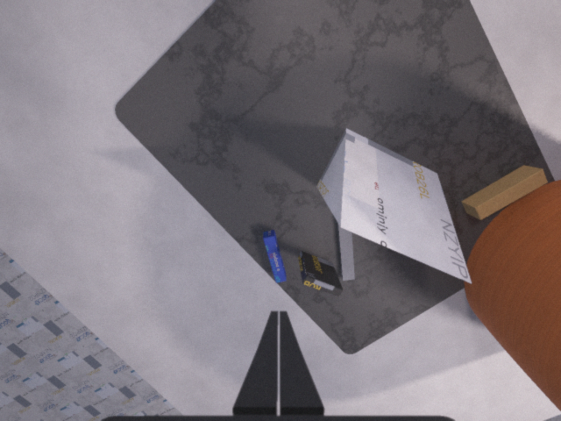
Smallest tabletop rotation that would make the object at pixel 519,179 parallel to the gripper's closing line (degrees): 35°
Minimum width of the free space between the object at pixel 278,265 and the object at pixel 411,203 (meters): 0.072 m
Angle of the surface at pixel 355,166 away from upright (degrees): 30°
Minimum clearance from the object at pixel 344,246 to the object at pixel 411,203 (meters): 0.008 m
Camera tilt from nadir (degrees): 19°
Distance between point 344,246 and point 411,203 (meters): 0.102 m
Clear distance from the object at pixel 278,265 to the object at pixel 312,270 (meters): 0.020 m
